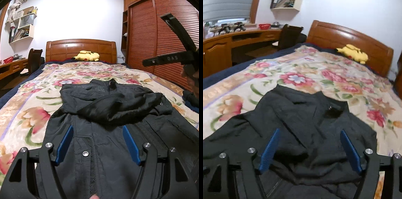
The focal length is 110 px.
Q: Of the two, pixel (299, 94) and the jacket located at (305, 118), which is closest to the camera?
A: The jacket located at (305, 118).
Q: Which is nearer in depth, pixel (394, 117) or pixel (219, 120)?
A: Pixel (219, 120).
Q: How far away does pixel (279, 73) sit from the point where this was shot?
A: 69 cm.
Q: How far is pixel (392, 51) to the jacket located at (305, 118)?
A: 183 cm.
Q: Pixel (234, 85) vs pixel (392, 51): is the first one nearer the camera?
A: Yes.
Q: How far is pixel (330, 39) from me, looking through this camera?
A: 149 cm.
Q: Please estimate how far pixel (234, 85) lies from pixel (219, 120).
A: 24 cm.
